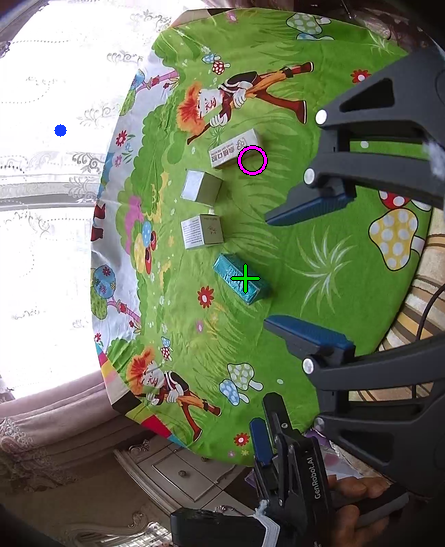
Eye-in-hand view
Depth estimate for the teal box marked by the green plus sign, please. Around 245 millimetres
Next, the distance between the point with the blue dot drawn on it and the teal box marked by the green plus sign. Around 565 millimetres
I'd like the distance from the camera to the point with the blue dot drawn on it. Around 335 millimetres
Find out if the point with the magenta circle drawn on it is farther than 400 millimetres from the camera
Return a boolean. False
